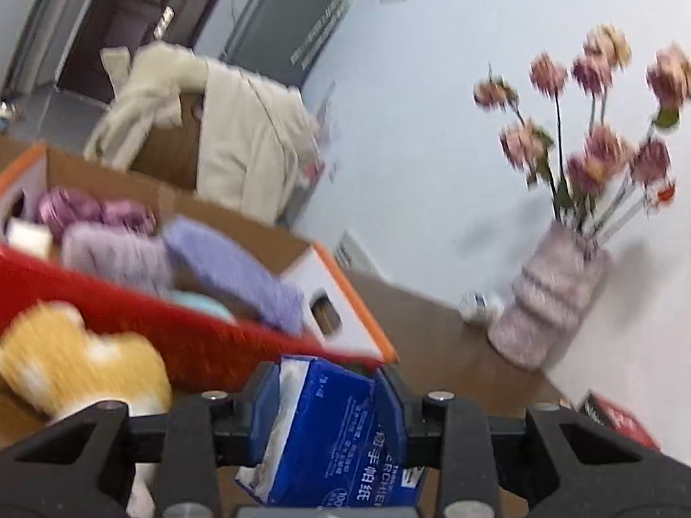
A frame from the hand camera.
Question: When adding a border on one side to centre the purple knitted cloth located at x=215, y=259, which side gets the border, right or left?
Answer: Left

Question: If the camera may only move in a straight line, which of the yellow-and-white plush toy located at x=47, y=357 or the blue tissue pack located at x=326, y=457 is the longer trip to bump?
Answer: The yellow-and-white plush toy

Question: With pixel x growing to the right, is the x of the yellow-and-white plush toy located at x=47, y=357 minus the x of the blue tissue pack located at x=326, y=457 negative or positive?
Answer: Negative

Question: If I exchange the positions of the yellow-and-white plush toy located at x=47, y=357 and the blue tissue pack located at x=326, y=457, which way does the yellow-and-white plush toy located at x=47, y=357 travel in this photo, left or right?
Answer: Right

